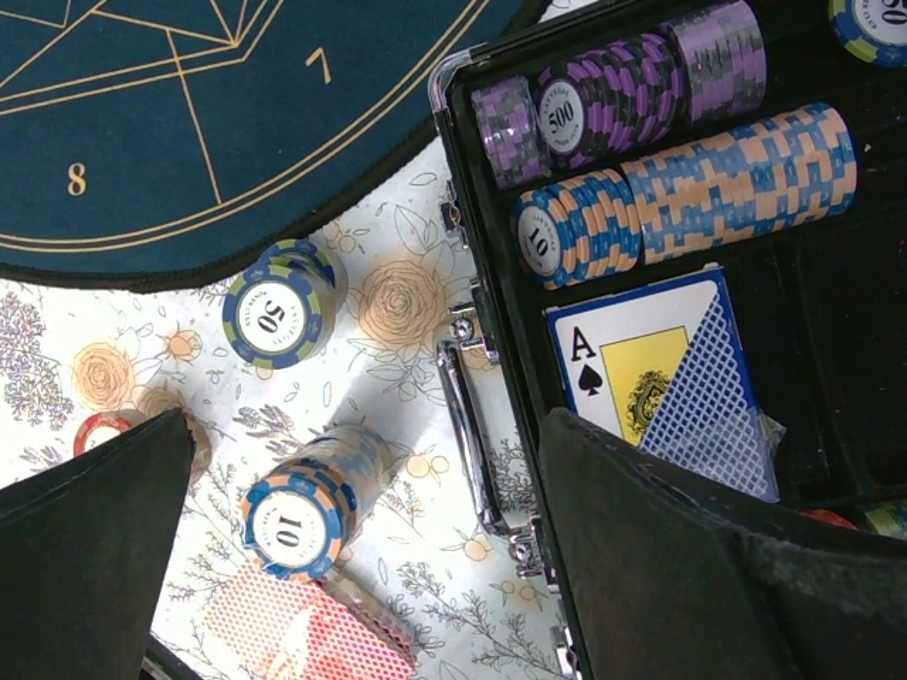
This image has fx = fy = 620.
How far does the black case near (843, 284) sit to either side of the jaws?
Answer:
7.0 inches right.
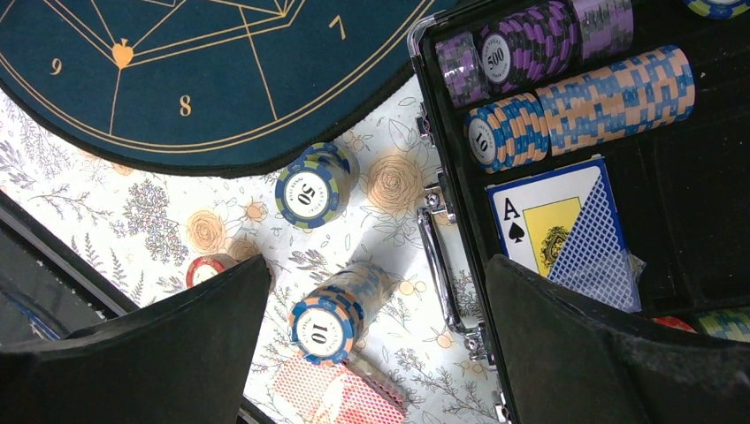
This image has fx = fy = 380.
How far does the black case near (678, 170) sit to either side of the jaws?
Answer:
6.6 inches right.
